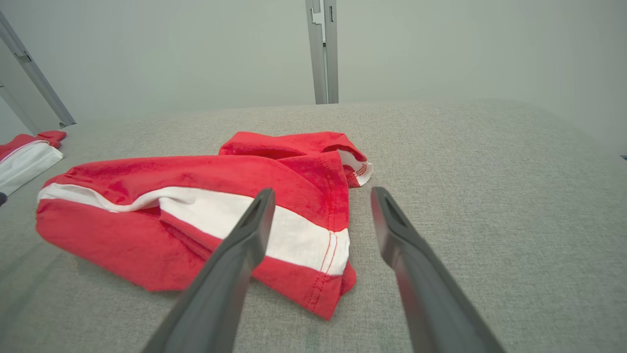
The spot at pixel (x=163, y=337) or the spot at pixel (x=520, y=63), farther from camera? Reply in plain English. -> It would be the spot at pixel (x=520, y=63).
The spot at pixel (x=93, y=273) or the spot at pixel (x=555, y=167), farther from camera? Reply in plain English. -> It would be the spot at pixel (x=555, y=167).
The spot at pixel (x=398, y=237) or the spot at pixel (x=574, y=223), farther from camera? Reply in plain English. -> It would be the spot at pixel (x=574, y=223).
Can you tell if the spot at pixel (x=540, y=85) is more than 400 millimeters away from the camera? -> yes
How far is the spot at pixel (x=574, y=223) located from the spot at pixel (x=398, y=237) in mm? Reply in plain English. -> 252 millimeters or so.
